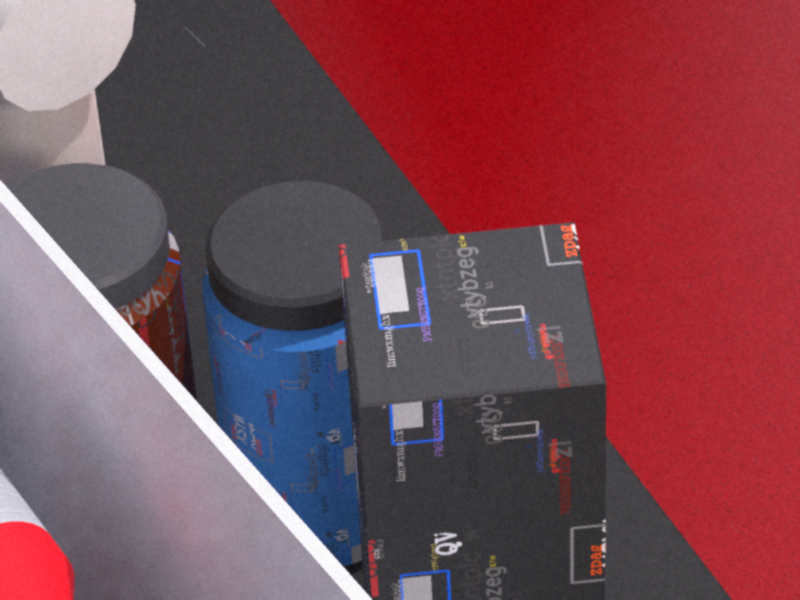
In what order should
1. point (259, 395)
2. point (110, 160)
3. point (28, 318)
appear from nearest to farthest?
point (28, 318)
point (259, 395)
point (110, 160)

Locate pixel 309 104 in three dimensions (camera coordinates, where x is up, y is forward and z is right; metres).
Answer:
(0.080, 1.304, -0.037)

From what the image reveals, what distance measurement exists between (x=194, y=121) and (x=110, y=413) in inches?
14.88

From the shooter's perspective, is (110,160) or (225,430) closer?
(225,430)

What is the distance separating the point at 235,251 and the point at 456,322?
135 mm

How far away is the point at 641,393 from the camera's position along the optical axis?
82.15 inches

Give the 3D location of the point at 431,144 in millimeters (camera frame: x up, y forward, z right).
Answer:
(111, 2271, 23)

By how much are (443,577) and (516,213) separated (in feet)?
4.131

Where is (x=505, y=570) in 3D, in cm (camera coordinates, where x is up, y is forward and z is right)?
(-8.2, 96.7, 3.2)

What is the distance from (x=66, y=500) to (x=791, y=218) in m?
1.247

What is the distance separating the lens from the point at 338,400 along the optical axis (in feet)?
3.473

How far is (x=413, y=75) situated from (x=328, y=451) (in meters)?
1.271

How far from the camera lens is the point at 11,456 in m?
1.053

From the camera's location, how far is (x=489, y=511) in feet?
3.108

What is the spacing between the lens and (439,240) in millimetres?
958

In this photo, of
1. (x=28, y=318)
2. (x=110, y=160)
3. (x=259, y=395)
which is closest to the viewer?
(x=28, y=318)

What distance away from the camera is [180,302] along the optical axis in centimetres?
104.6

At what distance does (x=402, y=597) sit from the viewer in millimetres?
971

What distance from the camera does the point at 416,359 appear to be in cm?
92.3

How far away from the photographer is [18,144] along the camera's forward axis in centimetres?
109.4

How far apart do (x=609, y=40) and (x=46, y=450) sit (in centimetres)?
138.0

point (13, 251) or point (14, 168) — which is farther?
point (14, 168)
